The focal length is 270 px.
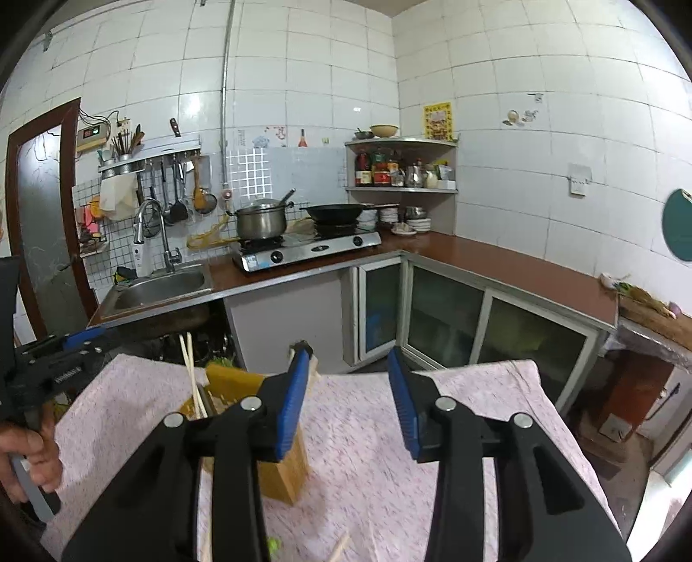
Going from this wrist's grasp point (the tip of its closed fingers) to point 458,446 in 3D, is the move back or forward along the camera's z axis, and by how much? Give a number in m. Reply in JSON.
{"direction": "back", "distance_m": 0.072}

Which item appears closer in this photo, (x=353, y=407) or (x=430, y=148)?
(x=353, y=407)

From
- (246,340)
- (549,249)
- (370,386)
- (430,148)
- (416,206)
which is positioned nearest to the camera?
(370,386)

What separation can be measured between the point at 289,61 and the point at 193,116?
27.82 inches

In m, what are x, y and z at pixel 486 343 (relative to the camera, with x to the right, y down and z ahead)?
(0.636, 0.274, 1.072)

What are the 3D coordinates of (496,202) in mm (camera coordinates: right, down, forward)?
(920, -498, 1397)

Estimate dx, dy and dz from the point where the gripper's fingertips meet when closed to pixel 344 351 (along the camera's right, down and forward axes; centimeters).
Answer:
(-1.2, 35.2, 136.5)

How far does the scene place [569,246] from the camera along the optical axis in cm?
105.5

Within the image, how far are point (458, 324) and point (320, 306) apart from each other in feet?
2.272

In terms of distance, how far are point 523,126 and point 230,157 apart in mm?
1683

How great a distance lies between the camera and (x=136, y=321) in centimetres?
81.5

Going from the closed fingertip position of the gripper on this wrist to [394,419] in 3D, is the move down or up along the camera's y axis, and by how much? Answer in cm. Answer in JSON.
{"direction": "down", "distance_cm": 19.5}

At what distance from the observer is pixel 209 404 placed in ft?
1.012

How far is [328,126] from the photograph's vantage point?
5.084ft

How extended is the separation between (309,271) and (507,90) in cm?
156.9

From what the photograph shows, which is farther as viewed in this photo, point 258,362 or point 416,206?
point 416,206

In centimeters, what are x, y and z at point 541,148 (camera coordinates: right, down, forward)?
(107.6, -74.9, 103.3)

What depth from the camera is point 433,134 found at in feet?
5.324

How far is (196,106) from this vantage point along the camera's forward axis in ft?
3.485

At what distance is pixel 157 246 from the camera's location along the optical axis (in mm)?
1185

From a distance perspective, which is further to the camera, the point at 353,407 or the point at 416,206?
the point at 416,206

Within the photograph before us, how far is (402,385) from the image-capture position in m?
0.094

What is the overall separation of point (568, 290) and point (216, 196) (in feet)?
5.845

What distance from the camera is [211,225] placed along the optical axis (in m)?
1.325

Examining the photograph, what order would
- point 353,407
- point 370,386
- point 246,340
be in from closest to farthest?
point 353,407 → point 370,386 → point 246,340

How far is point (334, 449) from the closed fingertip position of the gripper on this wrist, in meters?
0.317

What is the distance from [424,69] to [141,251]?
2231 mm
